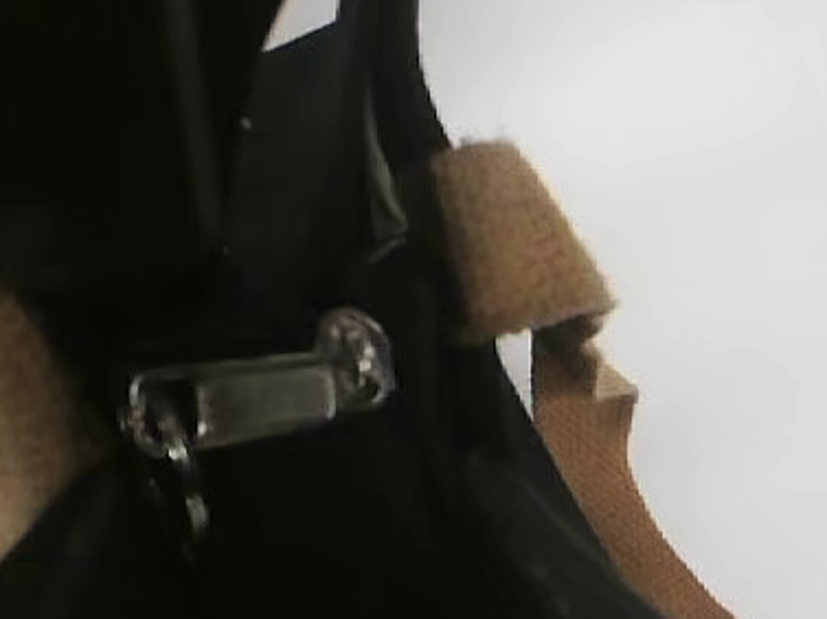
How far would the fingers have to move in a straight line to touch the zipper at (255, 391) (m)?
0.025 m

